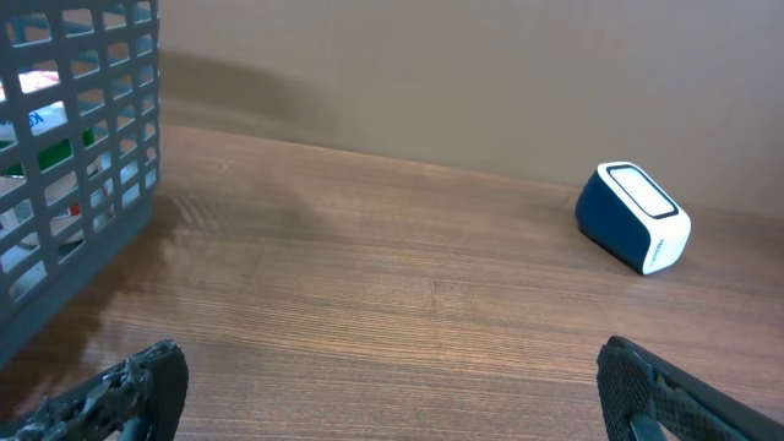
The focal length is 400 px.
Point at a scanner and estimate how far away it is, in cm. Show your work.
Pixel: (633, 217)
Edge pixels: (586, 184), (683, 251)
Apparent size = sqrt((683 - 586)^2 + (251 - 184)^2) = 118 px
True size ≈ 13.3 cm
Depth = focal length * true size / apparent size = 400 * 13.3 / 118 = 45.1 cm
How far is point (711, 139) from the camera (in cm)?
59.9
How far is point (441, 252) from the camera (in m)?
0.423
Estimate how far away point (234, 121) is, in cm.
59.3
